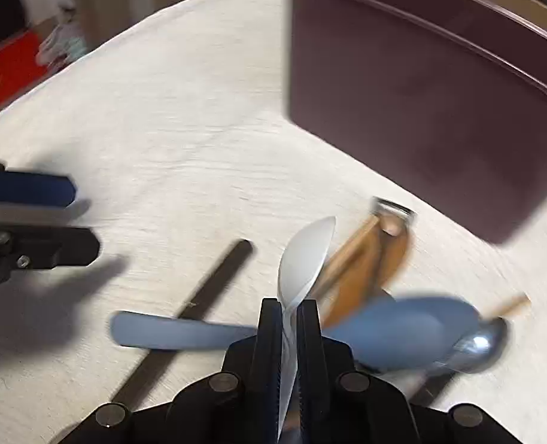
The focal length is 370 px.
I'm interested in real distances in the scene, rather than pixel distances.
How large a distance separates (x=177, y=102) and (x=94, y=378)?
199 millimetres

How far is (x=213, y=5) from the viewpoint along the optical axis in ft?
1.182

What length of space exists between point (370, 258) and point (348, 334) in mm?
48

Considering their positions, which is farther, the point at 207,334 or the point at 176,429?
the point at 207,334

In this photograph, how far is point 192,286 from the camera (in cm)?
17.9

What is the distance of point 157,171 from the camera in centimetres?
22.2

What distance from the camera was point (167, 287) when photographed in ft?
0.585

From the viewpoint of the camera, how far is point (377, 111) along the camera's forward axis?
18.9cm

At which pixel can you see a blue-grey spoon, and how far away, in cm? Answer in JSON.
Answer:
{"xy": [405, 329], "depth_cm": 14.3}

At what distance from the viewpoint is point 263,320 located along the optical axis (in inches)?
4.28

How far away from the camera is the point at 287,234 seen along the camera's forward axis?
19.8cm

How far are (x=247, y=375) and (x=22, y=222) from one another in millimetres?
196

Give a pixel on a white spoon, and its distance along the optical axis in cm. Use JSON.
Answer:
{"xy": [304, 258], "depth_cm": 13.6}

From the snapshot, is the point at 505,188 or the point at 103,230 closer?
the point at 505,188

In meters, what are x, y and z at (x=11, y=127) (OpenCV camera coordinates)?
(-0.226, -0.079, 0.251)

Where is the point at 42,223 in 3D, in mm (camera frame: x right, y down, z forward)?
(-145, 2, 198)

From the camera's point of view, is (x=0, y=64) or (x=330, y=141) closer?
(x=330, y=141)

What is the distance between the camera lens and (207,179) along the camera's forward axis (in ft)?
0.716

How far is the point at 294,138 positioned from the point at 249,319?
0.410ft
